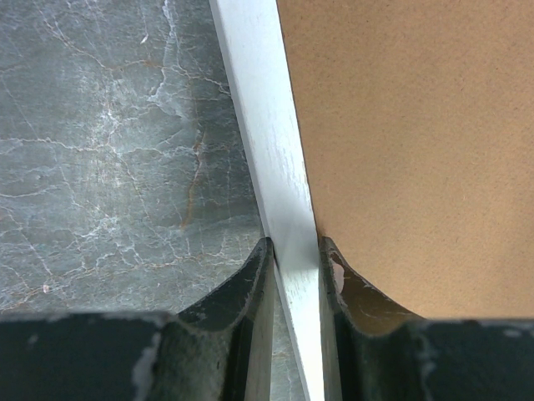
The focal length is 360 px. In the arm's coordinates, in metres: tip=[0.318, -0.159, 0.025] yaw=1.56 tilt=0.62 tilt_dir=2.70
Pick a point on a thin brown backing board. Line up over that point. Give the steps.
Thin brown backing board: at (474, 100)
Going straight down, the gripper lands at: (295, 243)
Gap right in the image ≈ 0.076 m
Gap up in the image ≈ 0.057 m
Image right, in the arm's axes = (cos(yaw), sin(yaw)) = (cos(1.56), sin(1.56)) = (0.011, 1.000)
Image up, in the arm's axes = (-sin(yaw), cos(yaw)) = (-1.000, 0.011)
Move = gap right · image right + gap up · image up = 0.076 · (0.011, 1.000) + 0.057 · (-1.000, 0.011) = (-0.056, 0.077) m
New position = tip + move = (0.318, -0.159) + (-0.056, 0.077) = (0.262, -0.082) m
Distance to move = √((-0.056)² + 0.077²) = 0.095 m
Already lined up (within 0.02 m)? 0.095 ≥ 0.02, so no
